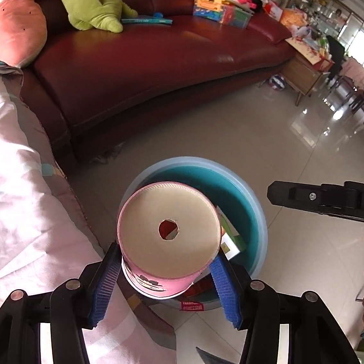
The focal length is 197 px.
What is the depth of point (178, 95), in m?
0.639
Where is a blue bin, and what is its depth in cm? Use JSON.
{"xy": [260, 222], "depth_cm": 29.0}
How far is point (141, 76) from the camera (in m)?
0.465
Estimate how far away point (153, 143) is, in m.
0.845
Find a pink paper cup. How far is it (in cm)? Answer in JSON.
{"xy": [168, 237], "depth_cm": 10.0}
